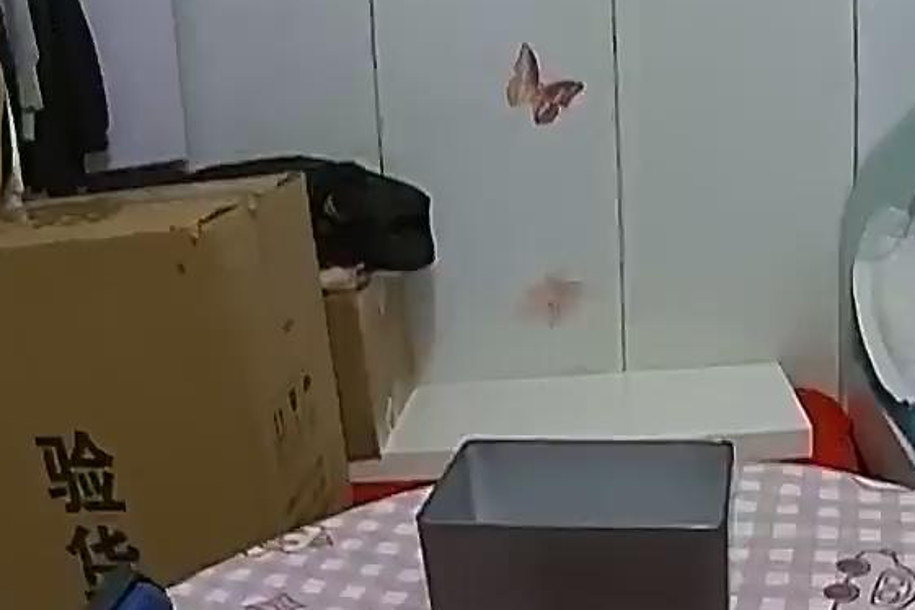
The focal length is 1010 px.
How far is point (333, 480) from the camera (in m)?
1.27
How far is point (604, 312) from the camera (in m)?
1.72
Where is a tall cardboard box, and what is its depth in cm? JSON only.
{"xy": [119, 362], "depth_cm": 99.6}
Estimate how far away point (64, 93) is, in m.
1.42
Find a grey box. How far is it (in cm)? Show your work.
Location: (547, 540)
Edge pixels: (421, 543), (726, 547)
Apparent size = √((726 − 421)² + (547 − 543)²) = 305 px
Real size ≈ 13.9 cm
Depth = focal length × real size ÷ apparent size = 1010 × 13.9 ÷ 305 = 46.0 cm
